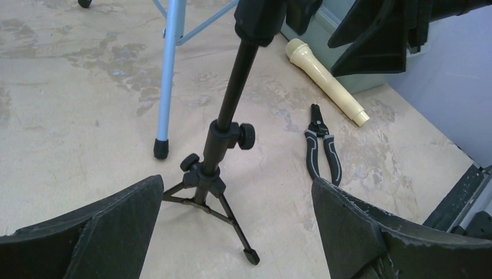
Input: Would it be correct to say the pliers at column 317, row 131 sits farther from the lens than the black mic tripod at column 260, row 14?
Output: yes
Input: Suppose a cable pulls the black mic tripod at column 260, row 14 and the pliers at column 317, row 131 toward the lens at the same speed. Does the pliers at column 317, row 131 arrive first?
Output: no
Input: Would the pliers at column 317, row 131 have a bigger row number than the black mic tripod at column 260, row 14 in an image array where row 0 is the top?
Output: yes
